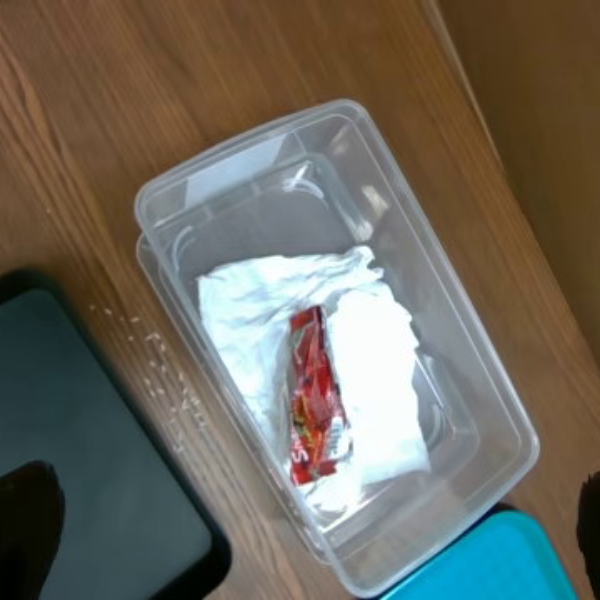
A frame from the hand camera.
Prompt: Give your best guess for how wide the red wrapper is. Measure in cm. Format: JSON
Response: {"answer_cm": 3.8}

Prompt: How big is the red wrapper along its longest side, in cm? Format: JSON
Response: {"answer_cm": 13.0}

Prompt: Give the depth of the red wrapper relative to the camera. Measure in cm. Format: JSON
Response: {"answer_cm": 41.3}

